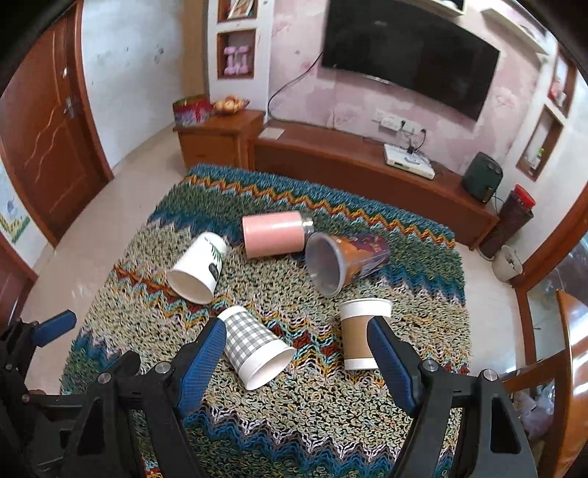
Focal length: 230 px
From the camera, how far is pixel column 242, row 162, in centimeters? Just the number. 127.1
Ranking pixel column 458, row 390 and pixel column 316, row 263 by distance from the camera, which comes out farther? pixel column 316, row 263
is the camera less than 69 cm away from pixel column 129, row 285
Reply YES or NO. YES
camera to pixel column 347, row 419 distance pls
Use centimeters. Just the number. 23.2
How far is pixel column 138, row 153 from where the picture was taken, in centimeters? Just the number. 171.8
